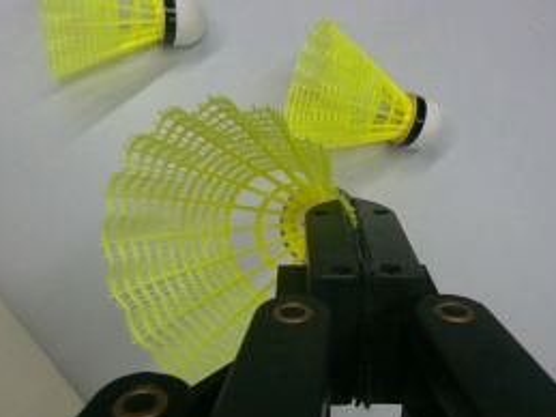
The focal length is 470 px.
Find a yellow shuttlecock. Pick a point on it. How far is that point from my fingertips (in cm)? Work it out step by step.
Where the fingertips would meet: pixel (334, 237), depth ≈ 10.8 cm
Yellow shuttlecock: pixel (93, 29), depth ≈ 21.8 cm
Ahead = object depth - fingertip depth = 21.8 - 10.8 = 11.0 cm
Right of the fingertips ≈ -10.9 cm
Down from the fingertips ≈ -10.3 cm
Distance = √(ahead² + right² + down²) = √(11.0² + (-10.9)² + (-10.3)²) = 18.6 cm
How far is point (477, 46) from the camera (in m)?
0.279
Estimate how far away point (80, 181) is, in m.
0.235
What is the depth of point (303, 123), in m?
0.246
